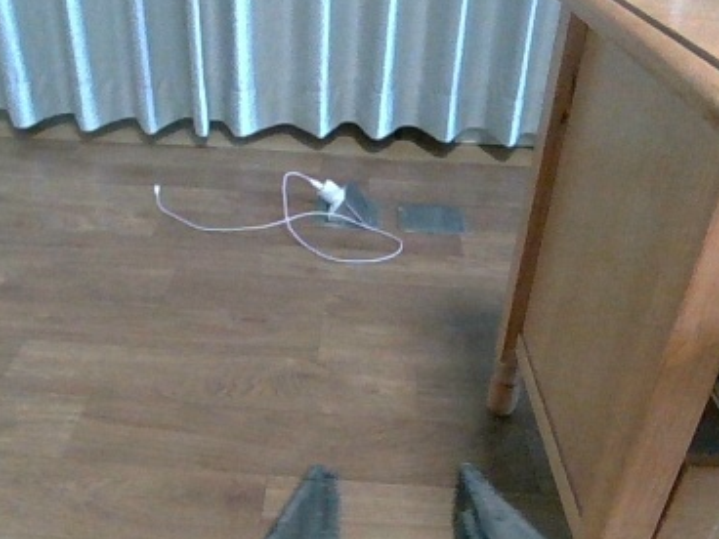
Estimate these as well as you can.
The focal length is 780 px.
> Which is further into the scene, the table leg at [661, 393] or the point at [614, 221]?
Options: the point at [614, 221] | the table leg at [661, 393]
the point at [614, 221]
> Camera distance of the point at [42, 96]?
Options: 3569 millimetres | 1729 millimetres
1729 millimetres
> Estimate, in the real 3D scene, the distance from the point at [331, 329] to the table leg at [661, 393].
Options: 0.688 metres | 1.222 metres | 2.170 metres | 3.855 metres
0.688 metres
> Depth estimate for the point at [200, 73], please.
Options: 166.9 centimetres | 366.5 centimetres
166.9 centimetres
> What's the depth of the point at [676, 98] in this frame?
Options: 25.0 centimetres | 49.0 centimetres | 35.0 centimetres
49.0 centimetres
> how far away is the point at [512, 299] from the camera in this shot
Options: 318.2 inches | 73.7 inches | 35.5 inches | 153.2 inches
35.5 inches
